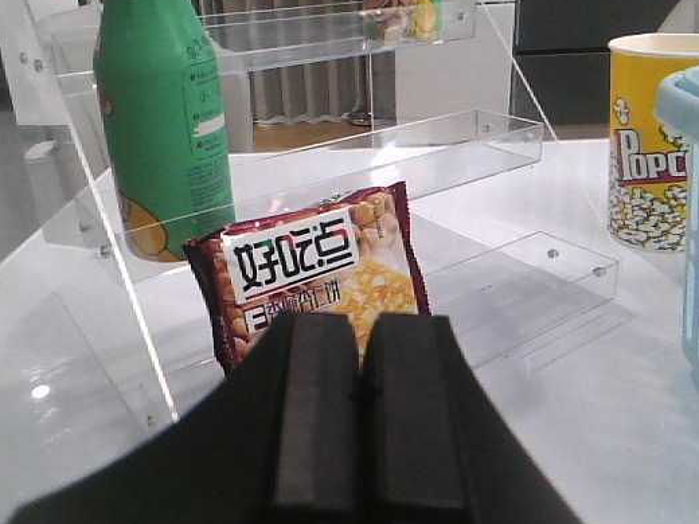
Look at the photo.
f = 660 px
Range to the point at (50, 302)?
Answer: about 567 mm
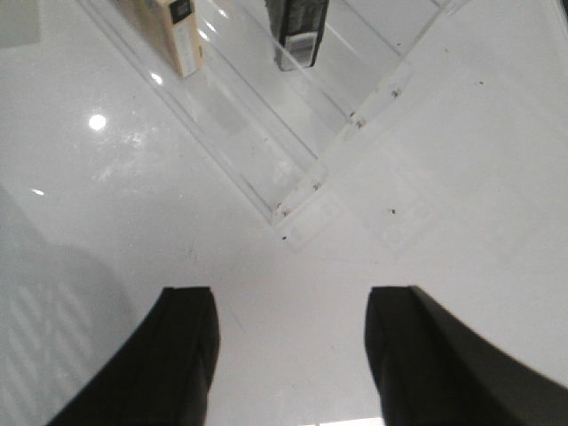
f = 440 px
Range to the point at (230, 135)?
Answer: about 358 mm
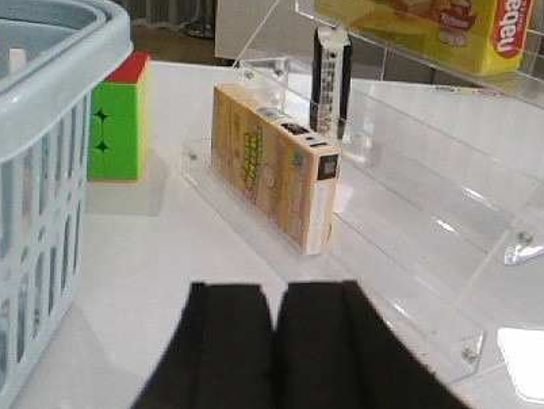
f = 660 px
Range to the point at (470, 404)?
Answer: about 384 mm
